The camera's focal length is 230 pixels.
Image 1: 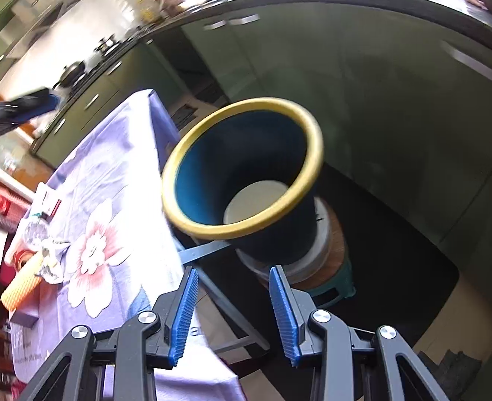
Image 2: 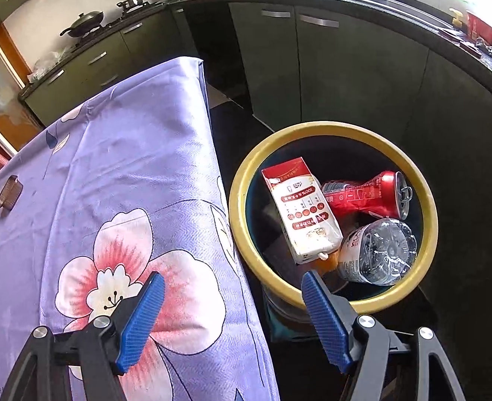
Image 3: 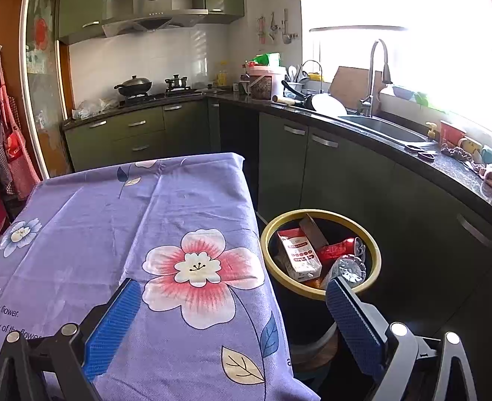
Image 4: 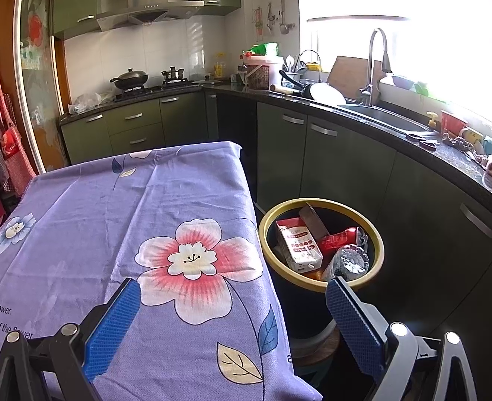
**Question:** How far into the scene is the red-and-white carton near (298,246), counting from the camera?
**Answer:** 0.383 m

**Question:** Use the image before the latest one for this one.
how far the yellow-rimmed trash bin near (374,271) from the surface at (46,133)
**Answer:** 1.816 m

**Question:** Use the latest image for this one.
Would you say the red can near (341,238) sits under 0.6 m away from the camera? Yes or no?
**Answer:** Yes

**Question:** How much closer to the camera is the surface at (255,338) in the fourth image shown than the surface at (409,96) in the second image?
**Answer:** 0.184 m

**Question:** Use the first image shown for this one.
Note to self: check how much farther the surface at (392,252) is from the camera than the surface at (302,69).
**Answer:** 0.132 m

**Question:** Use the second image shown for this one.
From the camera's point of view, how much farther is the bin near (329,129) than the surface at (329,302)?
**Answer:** 0.190 m

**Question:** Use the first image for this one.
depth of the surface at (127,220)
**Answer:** 0.252 m

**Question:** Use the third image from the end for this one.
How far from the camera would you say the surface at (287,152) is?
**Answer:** 0.285 m

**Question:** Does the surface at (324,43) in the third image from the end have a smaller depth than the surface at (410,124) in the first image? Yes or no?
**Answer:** No

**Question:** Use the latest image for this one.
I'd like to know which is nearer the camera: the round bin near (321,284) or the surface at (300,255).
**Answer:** The round bin near (321,284)

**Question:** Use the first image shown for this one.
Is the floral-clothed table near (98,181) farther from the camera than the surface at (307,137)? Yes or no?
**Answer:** Yes

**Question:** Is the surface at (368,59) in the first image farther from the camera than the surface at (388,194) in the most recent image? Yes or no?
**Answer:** No

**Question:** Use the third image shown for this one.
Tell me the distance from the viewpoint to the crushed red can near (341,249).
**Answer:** 0.396 m

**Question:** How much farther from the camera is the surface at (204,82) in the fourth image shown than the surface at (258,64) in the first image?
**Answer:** 1.220 m

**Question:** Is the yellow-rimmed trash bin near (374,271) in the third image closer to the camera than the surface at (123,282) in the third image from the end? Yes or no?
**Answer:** No

